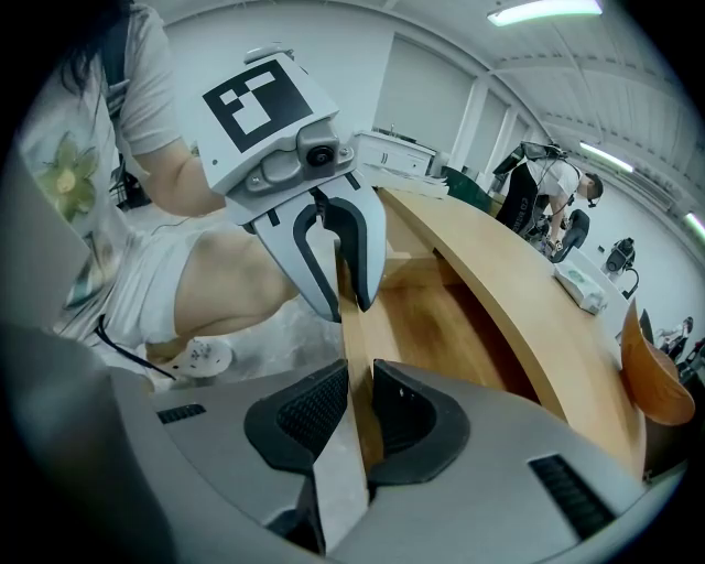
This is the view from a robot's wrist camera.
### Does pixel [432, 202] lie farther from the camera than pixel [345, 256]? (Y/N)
Y

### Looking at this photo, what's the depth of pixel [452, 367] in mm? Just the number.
170

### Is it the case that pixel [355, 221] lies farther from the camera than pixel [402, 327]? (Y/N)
N

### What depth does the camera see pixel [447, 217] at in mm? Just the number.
311

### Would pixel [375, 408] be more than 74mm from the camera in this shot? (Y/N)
Y

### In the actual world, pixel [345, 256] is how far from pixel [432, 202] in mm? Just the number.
379

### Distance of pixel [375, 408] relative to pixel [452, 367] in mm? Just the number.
125

